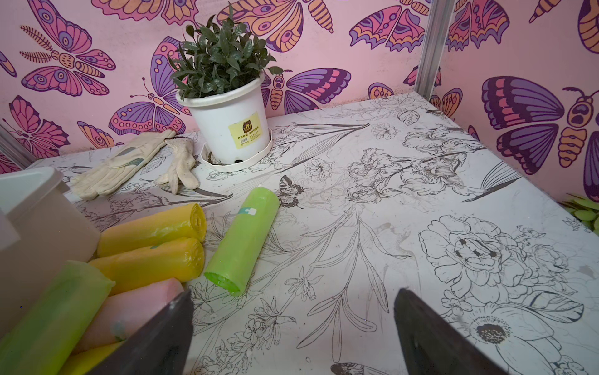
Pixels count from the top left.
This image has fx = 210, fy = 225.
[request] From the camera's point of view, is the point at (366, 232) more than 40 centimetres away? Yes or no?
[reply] no
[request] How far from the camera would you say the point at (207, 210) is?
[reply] The point at (207, 210) is at a depth of 36.8 centimetres.
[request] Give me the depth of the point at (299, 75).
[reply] The camera sees the point at (299, 75) at a depth of 56.1 centimetres.
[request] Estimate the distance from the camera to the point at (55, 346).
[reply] The point at (55, 346) is at a depth of 18.0 centimetres.
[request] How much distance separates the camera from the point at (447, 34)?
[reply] The point at (447, 34) lies at roughly 48.9 centimetres from the camera.
